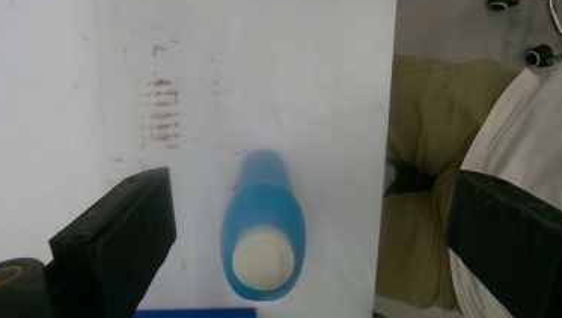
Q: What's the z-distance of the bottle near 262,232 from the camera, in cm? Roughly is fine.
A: It's 17cm away.
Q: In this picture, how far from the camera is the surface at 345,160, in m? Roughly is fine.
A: It's about 0.36m away.
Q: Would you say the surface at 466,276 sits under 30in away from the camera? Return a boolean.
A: True
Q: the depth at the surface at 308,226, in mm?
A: The depth is 367mm.
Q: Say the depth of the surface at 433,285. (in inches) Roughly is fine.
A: 19in.
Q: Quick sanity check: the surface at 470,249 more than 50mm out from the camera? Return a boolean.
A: True
